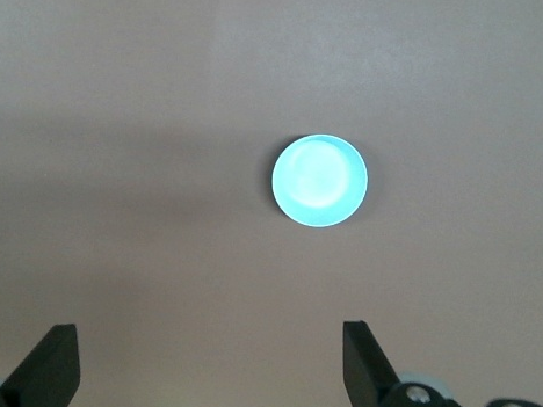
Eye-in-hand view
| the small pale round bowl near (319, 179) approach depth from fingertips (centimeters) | 43.3 |
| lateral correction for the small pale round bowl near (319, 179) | right |
